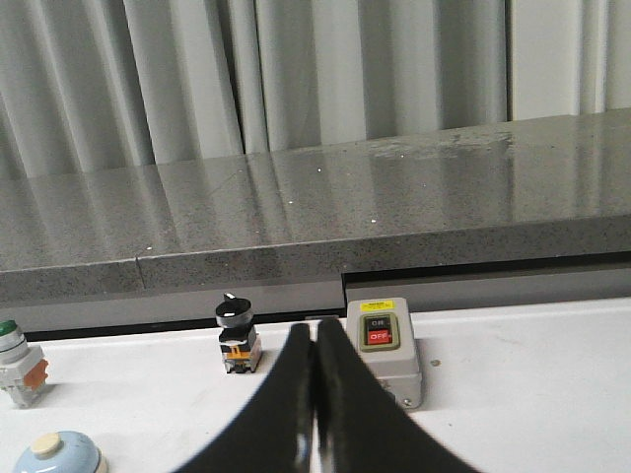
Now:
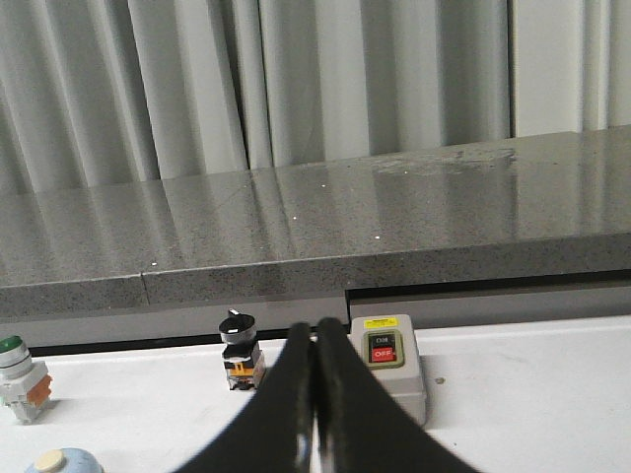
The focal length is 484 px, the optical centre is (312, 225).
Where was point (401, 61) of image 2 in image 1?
[398, 44]
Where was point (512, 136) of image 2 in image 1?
[509, 119]
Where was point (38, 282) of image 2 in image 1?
[33, 267]
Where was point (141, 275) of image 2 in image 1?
[136, 259]
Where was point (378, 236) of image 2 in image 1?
[374, 220]
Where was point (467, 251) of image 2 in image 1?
[464, 234]
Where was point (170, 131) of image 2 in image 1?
[164, 115]
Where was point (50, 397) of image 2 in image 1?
[47, 381]
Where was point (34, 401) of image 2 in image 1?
[30, 385]
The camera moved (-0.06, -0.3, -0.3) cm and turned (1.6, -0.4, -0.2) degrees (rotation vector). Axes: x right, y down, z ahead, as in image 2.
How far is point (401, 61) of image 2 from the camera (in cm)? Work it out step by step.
Match in image 1: (398, 44)
Lens distortion: small
Corrected for the turn = (398, 44) rotated by (-1.6, 0.4, 0.2) degrees = (401, 59)
Shift in y = 59 - 61 = -2 px, too small to triangulate
Depth by eye ≈ 107.2 cm
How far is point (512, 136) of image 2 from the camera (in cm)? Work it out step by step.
Match in image 1: (509, 119)
Lens distortion: small
Corrected for the turn = (509, 119) rotated by (-1.6, 0.4, 0.2) degrees = (512, 133)
Shift in y = 133 - 136 = -3 px, too small to triangulate
Depth by eye ≈ 106.8 cm
